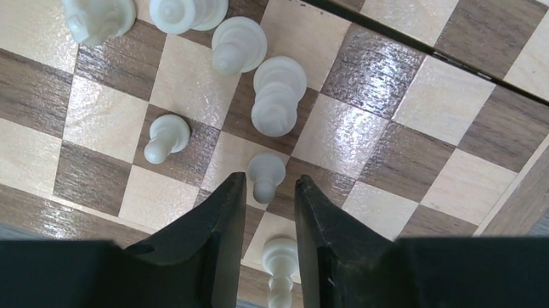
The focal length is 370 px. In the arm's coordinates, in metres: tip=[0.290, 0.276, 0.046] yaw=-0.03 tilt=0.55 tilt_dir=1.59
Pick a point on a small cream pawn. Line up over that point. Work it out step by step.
Small cream pawn: at (267, 170)
Where the gripper would land: (267, 181)
Error right in the picture ≈ 0.000 m
Error up in the picture ≈ 0.004 m
Picture right, in the arm's axes = (cos(yaw), sin(yaw)) = (cos(-0.03), sin(-0.03)) = (1.000, -0.030)
Picture up, in the arm's axes = (-sin(yaw), cos(yaw)) = (0.030, 1.000)
Move = error right × picture right + error up × picture up = 0.000 × (1.000, -0.030) + 0.004 × (0.030, 1.000) = (0.000, 0.004) m
Goal = tip + move = (0.290, 0.276) + (0.000, 0.004) = (0.290, 0.280) m
Distance to move = √(0.000² + 0.004²) = 0.004 m
Lined up already (within 0.02 m)? 0.004 < 0.02, so yes
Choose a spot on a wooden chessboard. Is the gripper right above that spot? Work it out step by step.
Wooden chessboard: at (446, 98)
Where the gripper would land: (267, 181)
Error right in the picture ≈ 0.069 m
Error up in the picture ≈ 0.033 m
Picture right, in the arm's axes = (cos(yaw), sin(yaw)) = (cos(-0.03), sin(-0.03)) = (1.000, -0.030)
Picture up, in the arm's axes = (-sin(yaw), cos(yaw)) = (0.030, 1.000)
Move = error right × picture right + error up × picture up = 0.069 × (1.000, -0.030) + 0.033 × (0.030, 1.000) = (0.070, 0.031) m
Goal = tip + move = (0.290, 0.276) + (0.070, 0.031) = (0.360, 0.307) m
Distance to move = √(0.070² + 0.031²) = 0.077 m
Lined up (within 0.02 m)? 0.077 ≥ 0.02, so no
